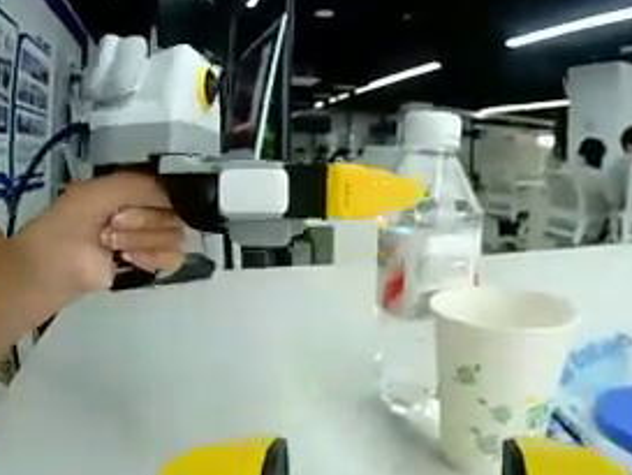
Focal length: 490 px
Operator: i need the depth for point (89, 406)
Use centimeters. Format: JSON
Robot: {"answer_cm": 28.7}
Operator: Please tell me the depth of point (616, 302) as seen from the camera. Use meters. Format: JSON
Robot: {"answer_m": 0.501}
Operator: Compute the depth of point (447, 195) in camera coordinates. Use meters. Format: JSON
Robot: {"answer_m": 0.257}
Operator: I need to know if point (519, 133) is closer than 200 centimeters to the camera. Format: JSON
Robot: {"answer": false}
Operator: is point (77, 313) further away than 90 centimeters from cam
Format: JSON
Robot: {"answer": false}
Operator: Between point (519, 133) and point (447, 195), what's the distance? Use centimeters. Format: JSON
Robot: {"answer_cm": 524.4}
